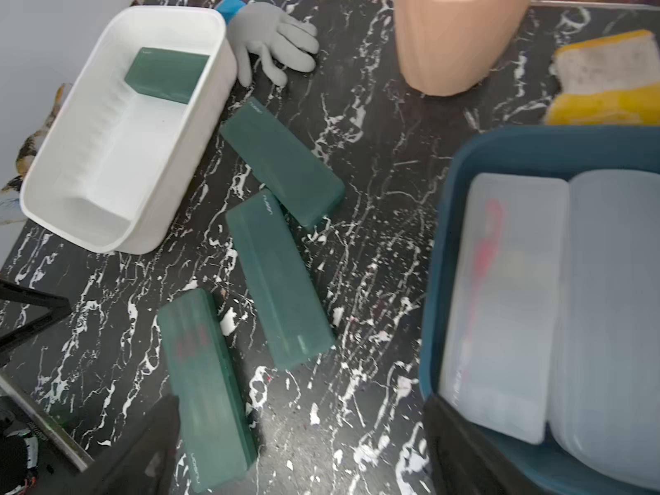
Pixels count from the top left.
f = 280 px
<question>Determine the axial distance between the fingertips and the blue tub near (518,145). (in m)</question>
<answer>It's 0.190 meters.</answer>
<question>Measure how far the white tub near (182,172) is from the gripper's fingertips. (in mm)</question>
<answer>approx 362 millimeters</answer>
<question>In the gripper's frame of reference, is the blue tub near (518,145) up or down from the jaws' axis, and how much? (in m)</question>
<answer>Move 0.057 meters up.</answer>
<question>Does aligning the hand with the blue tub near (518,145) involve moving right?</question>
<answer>yes</answer>
